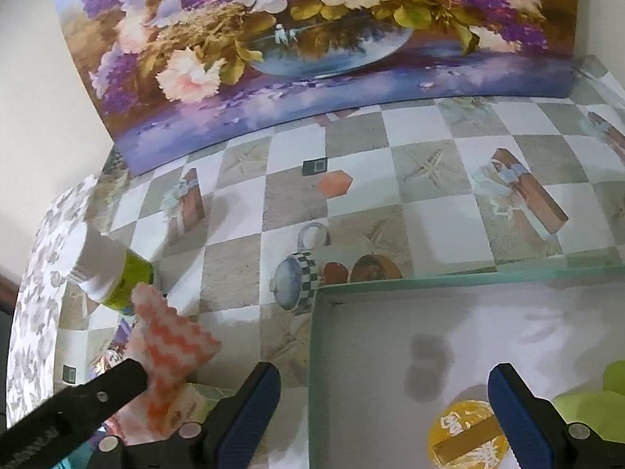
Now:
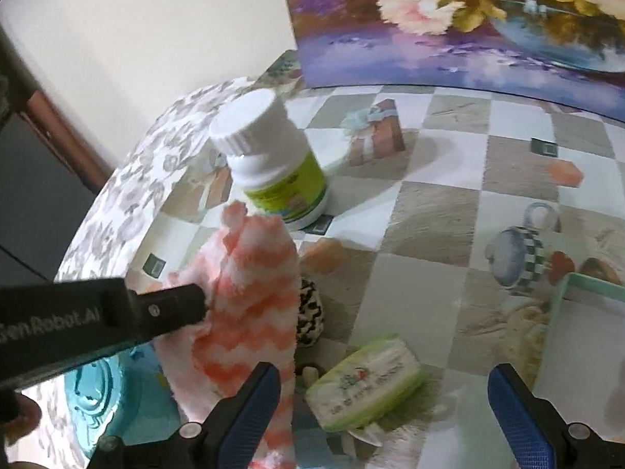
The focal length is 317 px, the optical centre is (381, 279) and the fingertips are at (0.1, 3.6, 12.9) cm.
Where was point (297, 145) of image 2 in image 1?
[119, 254]
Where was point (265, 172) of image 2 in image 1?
[103, 287]
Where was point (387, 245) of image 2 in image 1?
[203, 306]
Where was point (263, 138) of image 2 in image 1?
[91, 264]
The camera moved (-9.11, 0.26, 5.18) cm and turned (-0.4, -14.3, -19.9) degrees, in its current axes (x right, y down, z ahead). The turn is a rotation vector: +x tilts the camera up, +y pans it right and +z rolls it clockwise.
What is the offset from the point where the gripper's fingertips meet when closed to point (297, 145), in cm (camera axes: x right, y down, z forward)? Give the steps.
Match in image 1: (119, 254)
Lens distortion: too large to triangulate
Estimated depth ≈ 18.5 cm
Right of the camera ≈ -5.3 cm
Down from the camera ≈ -8.6 cm
Offset = (right, down, depth) - fingertips = (-5.3, -8.6, 18.5) - (0.1, 3.6, 12.9) = (-5.4, -12.2, 5.6) cm
Between the fingers? no
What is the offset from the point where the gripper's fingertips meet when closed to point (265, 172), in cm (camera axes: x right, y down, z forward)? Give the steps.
Match in image 1: (103, 287)
Lens distortion: too large to triangulate
Estimated depth ≈ 18.0 cm
Right of the camera ≈ -7.2 cm
Down from the camera ≈ -6.7 cm
Offset = (right, down, depth) - fingertips = (-7.2, -6.7, 18.0) - (0.1, 3.6, 12.9) = (-7.3, -10.3, 5.1) cm
Between the fingers? no
